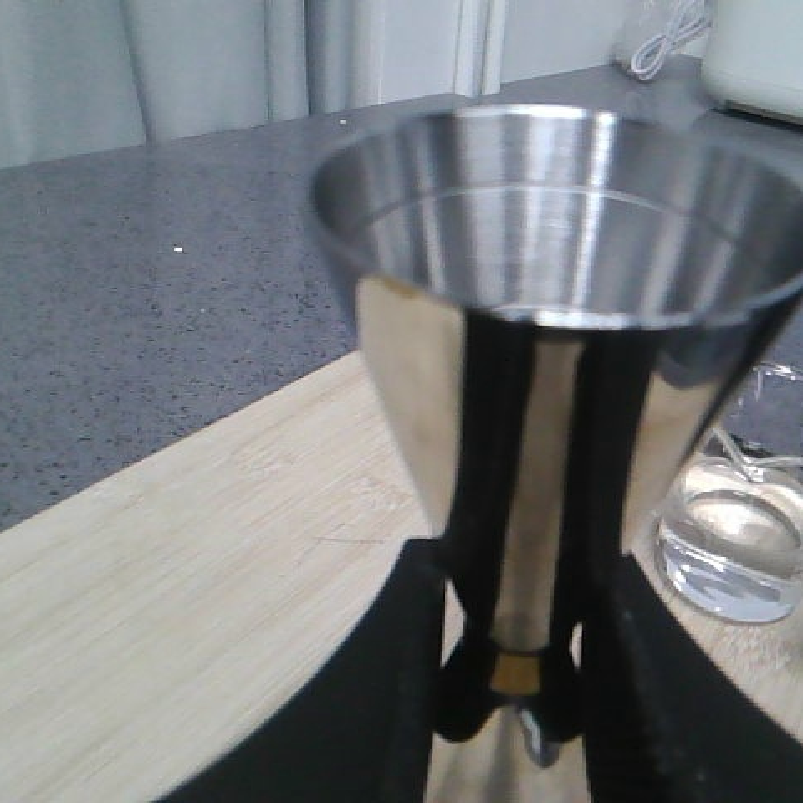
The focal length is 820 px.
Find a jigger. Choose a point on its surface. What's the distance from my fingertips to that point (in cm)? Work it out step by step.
Where the fingertips would meet: at (516, 602), depth ≈ 11.6 cm
Jigger: at (564, 280), depth ≈ 11.4 cm
Ahead = object depth − fingertip depth = 11.4 − 11.6 = -0.2 cm
Right of the fingertips ≈ 0.7 cm
Down from the fingertips ≈ -4.5 cm
Straight-line distance = √(ahead² + right² + down²) = √((-0.2)² + 0.7² + (-4.5)²) = 4.6 cm
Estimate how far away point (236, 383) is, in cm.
34.0
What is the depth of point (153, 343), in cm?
35.9
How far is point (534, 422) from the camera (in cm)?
6.9
